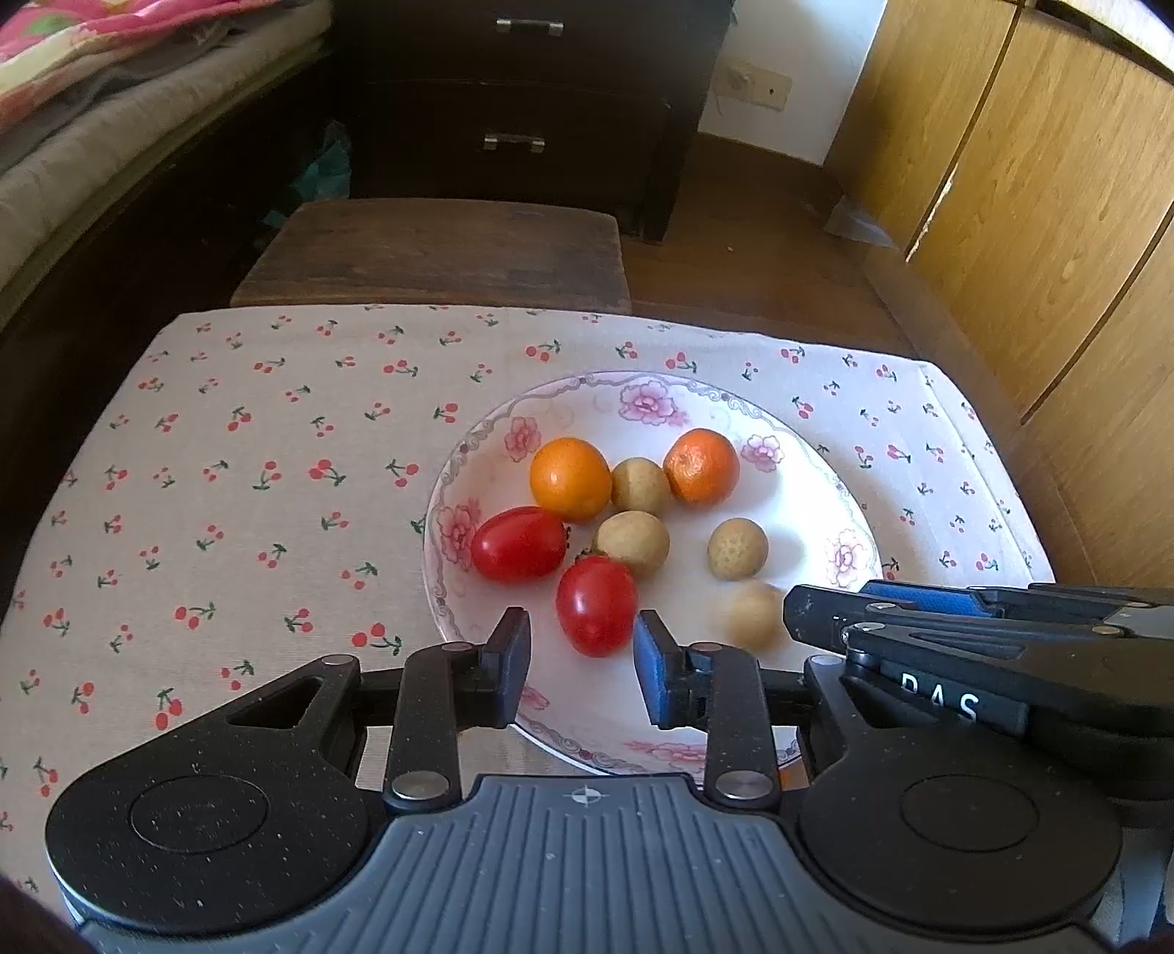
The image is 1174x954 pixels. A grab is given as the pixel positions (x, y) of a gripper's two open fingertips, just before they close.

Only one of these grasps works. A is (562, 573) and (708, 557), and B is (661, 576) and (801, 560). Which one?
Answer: B

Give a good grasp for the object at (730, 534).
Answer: [[669, 595], [782, 527]]

